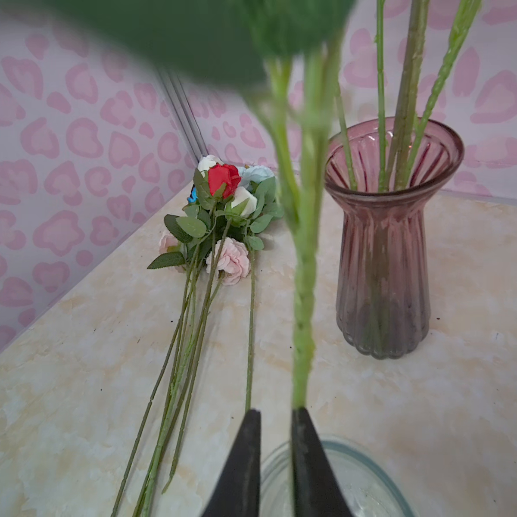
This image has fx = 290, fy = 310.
### In terms of the image's left and right, which way does the red rose go to reach the ribbed mauve vase?
right

### Does sliding the ribbed mauve vase across to the red rose bring it closer to the camera or take it farther from the camera?
farther

### In this photo, which way must the red rose travel vertically to reach the ribbed mauve vase: up or down?
down

